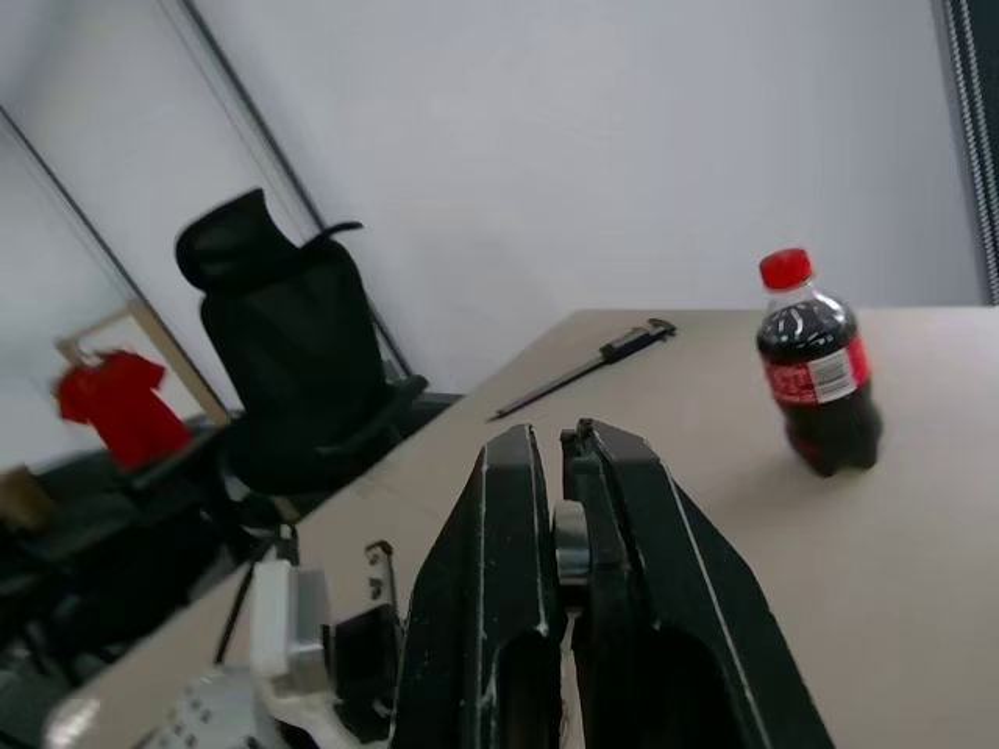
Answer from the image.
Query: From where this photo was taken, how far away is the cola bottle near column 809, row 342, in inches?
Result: 14.1 inches
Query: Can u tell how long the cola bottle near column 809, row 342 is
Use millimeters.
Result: 142 millimeters
